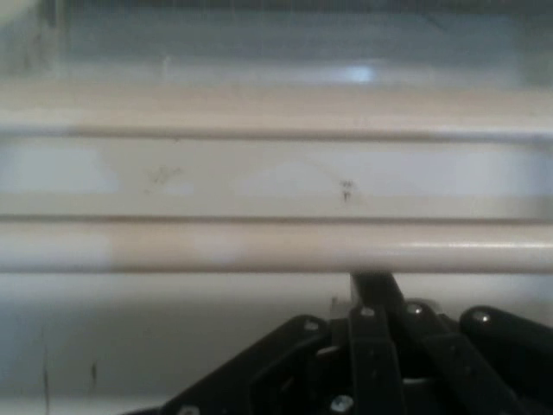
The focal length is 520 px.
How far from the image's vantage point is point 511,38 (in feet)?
1.296

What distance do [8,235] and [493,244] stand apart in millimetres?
139

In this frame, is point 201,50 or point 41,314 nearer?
point 41,314

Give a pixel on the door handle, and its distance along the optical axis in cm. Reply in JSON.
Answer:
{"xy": [259, 246], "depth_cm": 15.0}

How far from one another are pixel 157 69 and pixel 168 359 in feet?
0.654

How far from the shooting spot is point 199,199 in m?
0.318

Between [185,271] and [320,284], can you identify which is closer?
[185,271]

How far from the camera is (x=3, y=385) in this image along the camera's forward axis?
0.854 ft

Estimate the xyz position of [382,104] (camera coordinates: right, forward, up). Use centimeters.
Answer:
(3.1, 15.4, 3.0)

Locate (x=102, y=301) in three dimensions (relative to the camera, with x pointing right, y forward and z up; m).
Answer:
(-0.094, 0.283, -0.051)

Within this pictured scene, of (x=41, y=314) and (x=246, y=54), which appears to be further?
(x=246, y=54)

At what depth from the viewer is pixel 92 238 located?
149 mm

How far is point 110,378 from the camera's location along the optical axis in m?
0.265

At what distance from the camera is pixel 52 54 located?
359 millimetres

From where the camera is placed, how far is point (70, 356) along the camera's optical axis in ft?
0.882

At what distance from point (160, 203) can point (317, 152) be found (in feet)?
0.344

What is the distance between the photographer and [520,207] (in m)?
0.326

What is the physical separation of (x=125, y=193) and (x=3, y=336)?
0.331 feet
